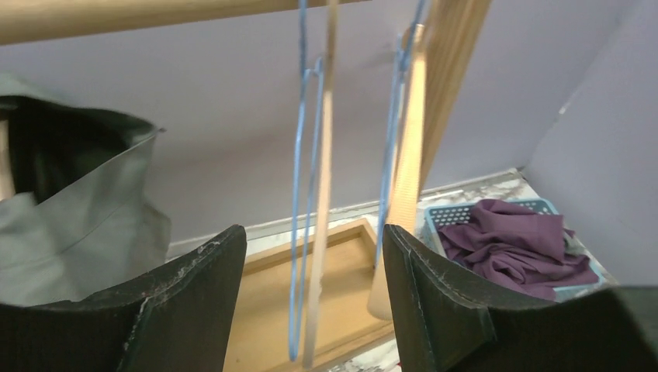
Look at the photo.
Relative to where the hand is now, is the grey cloth at 85,239 left or right?
Left for the grey cloth at 85,239.
How far should the end effector advance along its axis to be level with the grey cloth at 85,239 (millimeters)?
Roughly 61 mm.
